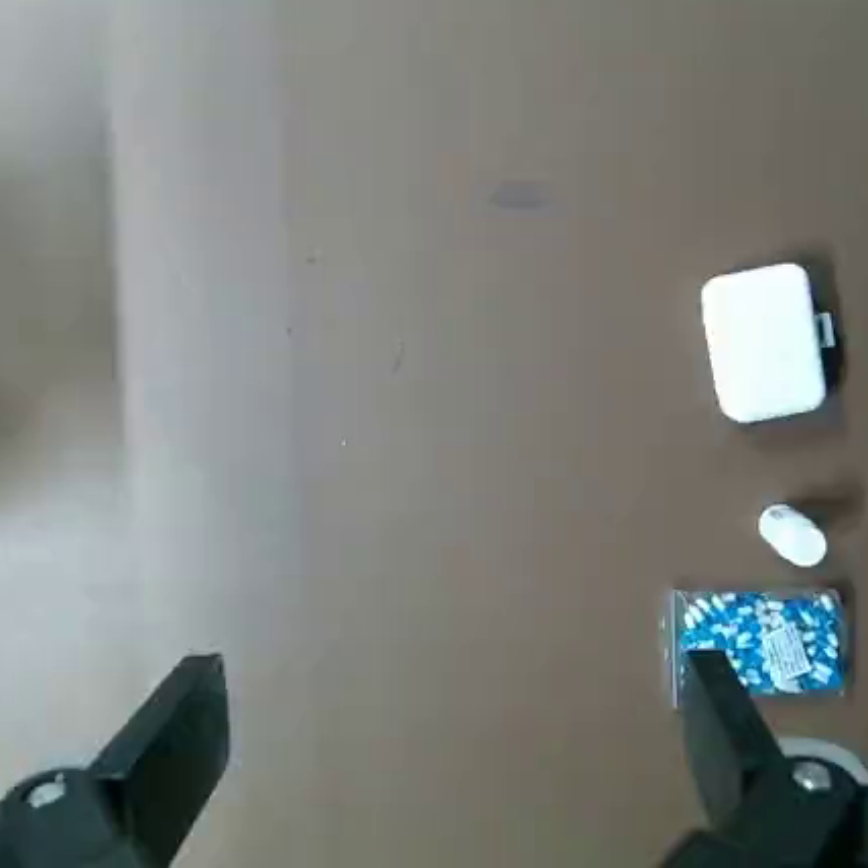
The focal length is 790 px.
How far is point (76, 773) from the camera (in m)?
0.10
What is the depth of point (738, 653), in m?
0.61
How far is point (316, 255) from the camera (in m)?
0.59
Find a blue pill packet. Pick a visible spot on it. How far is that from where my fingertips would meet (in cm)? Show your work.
Where the fingertips would meet: at (461, 659), depth ≈ 15.6 cm
Blue pill packet: at (783, 643), depth ≈ 61.2 cm
Ahead = object depth - fingertip depth = 61.2 - 15.6 = 45.6 cm
Right of the fingertips ≈ 22.6 cm
Down from the fingertips ≈ 14.8 cm
Straight-line distance = √(ahead² + right² + down²) = √(45.6² + 22.6² + 14.8²) = 53.0 cm
